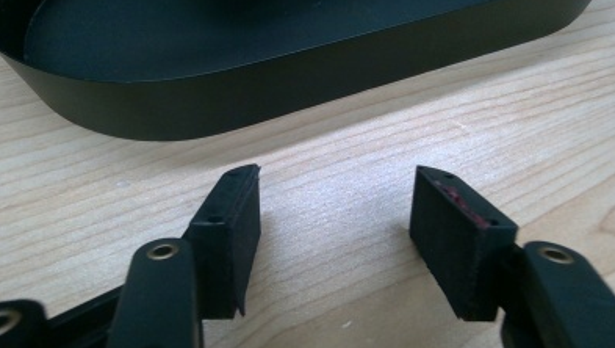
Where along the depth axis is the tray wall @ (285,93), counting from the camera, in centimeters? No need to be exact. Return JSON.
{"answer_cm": 12}
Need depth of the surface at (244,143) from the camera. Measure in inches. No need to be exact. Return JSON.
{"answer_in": 5}
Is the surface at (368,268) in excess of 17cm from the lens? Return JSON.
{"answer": false}
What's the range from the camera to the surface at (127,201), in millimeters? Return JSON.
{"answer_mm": 113}
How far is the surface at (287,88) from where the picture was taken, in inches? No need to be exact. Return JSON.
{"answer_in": 5}
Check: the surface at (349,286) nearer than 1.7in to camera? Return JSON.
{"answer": false}
